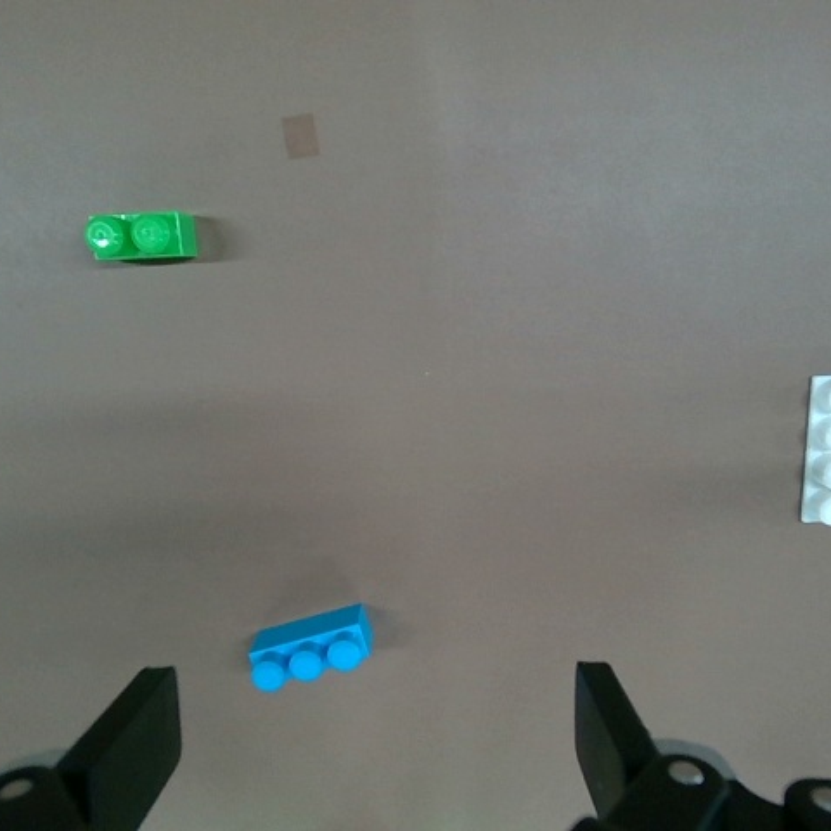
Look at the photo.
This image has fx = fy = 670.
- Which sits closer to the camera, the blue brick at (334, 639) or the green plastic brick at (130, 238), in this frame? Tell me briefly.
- the green plastic brick
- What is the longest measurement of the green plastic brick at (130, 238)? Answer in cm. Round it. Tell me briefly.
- Around 7 cm long.
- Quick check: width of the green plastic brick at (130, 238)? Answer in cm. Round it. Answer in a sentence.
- It's about 3 cm across.
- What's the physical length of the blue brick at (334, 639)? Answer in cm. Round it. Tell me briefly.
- Roughly 10 cm at its longest.
